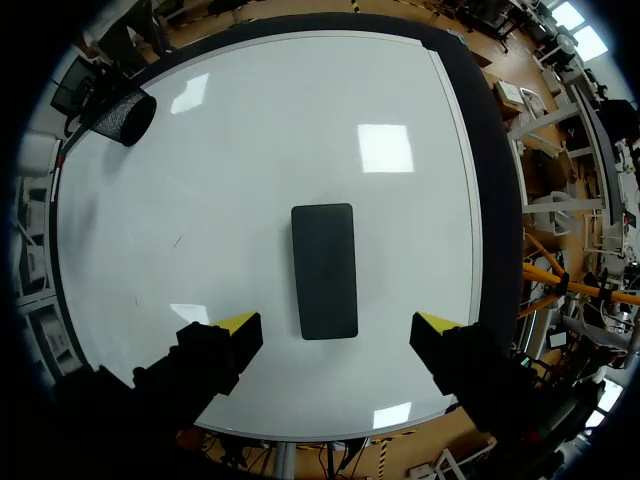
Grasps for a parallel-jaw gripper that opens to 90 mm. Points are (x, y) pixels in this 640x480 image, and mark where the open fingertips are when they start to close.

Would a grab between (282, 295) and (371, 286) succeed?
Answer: Yes

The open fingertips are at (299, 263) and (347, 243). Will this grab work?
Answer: No

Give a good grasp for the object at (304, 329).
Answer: [[286, 271], [362, 266]]

